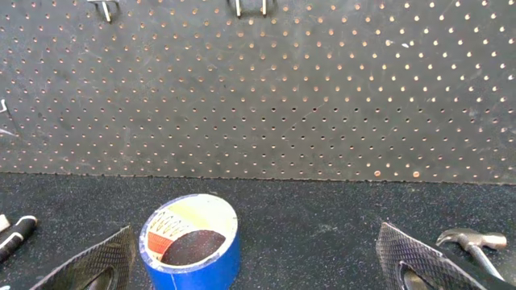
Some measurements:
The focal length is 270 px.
**Question:** Horizontal alignment with the hammer requires moving which way, left or right?
(A) left (B) right
**Answer:** (B)

**Question:** How far should the end effector advance along its axis to be level with the hammer?
(A) 25 centimeters (B) 12 centimeters
**Answer:** (B)

**Question:** Would you say the tape roll is less than 30 centimeters from the gripper's fingertips?
(A) No (B) Yes
**Answer:** (B)

